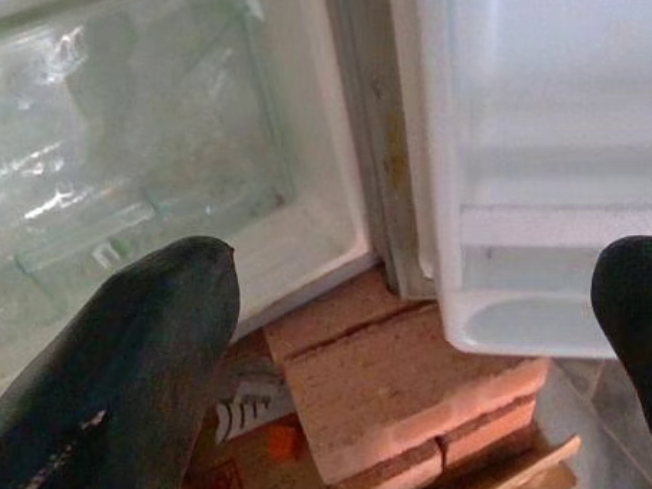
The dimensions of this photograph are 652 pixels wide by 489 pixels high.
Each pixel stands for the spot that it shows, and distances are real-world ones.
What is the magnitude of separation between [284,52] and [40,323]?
272mm

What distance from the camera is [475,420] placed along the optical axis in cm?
47.5

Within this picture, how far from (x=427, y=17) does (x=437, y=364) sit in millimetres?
305

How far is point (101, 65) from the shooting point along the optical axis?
1.266 ft

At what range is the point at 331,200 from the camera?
1.557ft

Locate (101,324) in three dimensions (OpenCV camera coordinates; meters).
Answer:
(-0.026, 0.009, 0.070)

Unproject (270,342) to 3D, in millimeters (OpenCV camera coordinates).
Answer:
(-45, 80, 489)

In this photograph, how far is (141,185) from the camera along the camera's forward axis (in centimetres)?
45.8

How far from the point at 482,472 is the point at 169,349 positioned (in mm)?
511

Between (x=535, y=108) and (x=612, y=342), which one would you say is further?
(x=535, y=108)

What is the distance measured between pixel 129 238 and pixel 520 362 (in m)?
0.323

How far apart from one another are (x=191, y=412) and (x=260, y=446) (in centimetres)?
57.5

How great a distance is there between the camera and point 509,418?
1.589 ft

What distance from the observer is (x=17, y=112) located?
1.274 feet

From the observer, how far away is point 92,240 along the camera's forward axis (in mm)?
472

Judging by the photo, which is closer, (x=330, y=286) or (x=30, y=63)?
(x=30, y=63)

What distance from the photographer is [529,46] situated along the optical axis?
282mm

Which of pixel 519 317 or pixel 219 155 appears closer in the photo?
pixel 519 317

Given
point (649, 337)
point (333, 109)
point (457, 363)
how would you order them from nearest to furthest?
point (649, 337), point (333, 109), point (457, 363)

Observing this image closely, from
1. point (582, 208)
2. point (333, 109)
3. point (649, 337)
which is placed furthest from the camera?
point (333, 109)

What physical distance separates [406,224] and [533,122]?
126 mm

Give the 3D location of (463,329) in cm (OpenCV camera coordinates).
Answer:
(7.8, 4.8, 32.6)

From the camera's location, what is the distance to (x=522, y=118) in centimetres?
31.0
